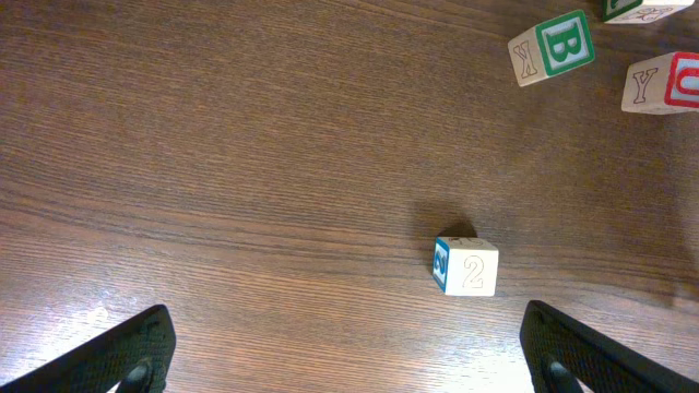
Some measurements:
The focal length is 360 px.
Depth aside, aligning with the pale block located at (661, 87) needs a move of 18 cm right and 4 cm up.
The remaining forward travel before the fingers are even with the number block located at (464, 265) is 10 cm.
The approach depth from the fingertips to the pale block located at (661, 87) is about 14 cm.
